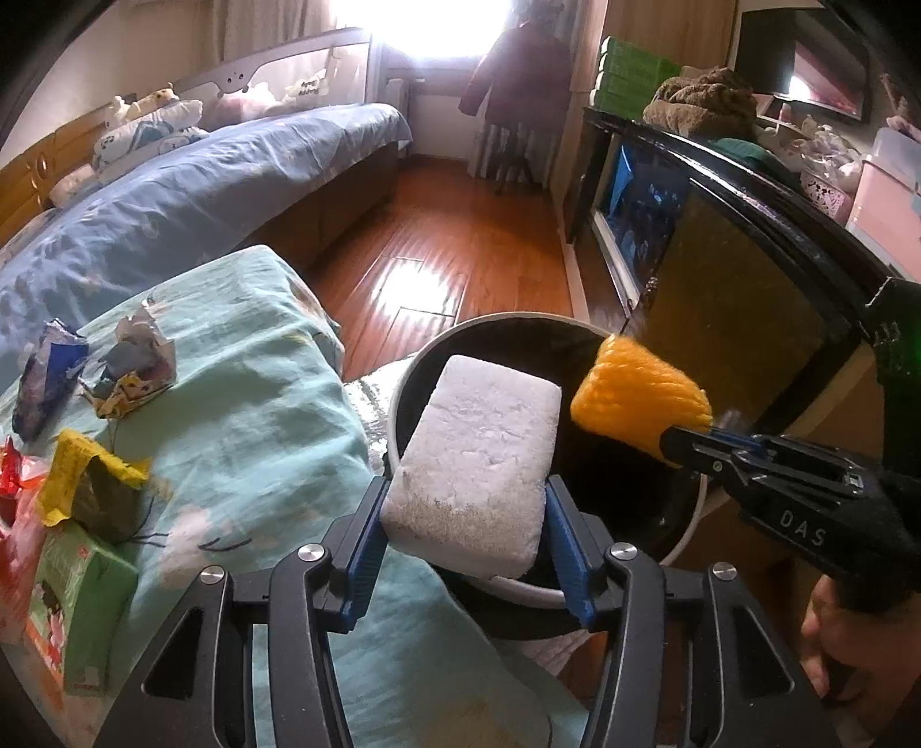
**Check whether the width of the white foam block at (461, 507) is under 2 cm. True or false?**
false

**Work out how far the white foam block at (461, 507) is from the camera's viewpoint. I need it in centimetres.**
10.4 cm

